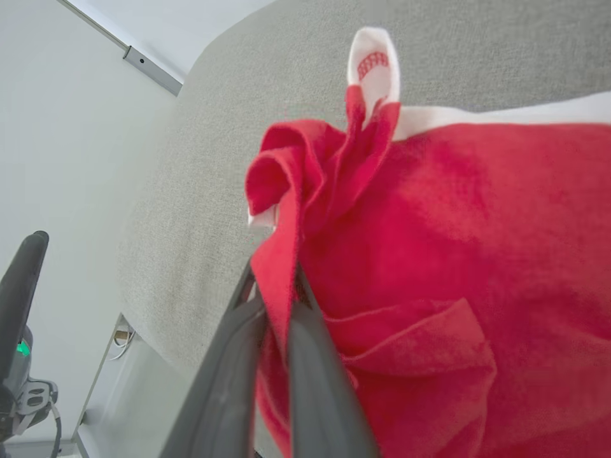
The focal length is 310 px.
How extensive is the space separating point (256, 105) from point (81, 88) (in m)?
0.631

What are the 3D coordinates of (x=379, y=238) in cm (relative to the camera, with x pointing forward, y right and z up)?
(14.9, 3.4, -0.5)

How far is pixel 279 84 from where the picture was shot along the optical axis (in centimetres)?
30.7

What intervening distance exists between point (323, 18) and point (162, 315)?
1.135ft

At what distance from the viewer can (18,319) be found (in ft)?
0.527

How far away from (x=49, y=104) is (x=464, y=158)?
0.858 meters

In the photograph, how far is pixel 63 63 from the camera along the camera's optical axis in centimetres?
64.9

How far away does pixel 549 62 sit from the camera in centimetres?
15.4

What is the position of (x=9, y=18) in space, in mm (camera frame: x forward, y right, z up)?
(566, -608, 436)

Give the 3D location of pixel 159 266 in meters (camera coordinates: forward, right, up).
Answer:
(0.361, -0.175, -0.045)

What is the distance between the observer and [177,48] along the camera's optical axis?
30.58 inches

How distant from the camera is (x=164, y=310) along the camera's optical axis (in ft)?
1.058

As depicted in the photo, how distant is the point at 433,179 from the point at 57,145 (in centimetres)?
84.0

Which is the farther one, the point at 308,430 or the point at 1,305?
the point at 1,305

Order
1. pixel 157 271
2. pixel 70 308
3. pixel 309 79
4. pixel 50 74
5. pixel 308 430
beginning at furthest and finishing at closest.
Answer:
1. pixel 70 308
2. pixel 50 74
3. pixel 157 271
4. pixel 309 79
5. pixel 308 430

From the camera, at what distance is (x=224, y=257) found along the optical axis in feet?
0.910

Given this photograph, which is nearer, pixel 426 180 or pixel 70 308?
pixel 426 180

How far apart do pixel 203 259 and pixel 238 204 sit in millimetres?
68

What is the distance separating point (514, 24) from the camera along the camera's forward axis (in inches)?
6.80

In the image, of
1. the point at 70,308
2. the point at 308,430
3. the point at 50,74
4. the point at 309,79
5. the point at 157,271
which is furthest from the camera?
the point at 70,308

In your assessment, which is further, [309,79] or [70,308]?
[70,308]

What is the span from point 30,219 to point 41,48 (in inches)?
15.15

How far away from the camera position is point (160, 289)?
0.345 metres
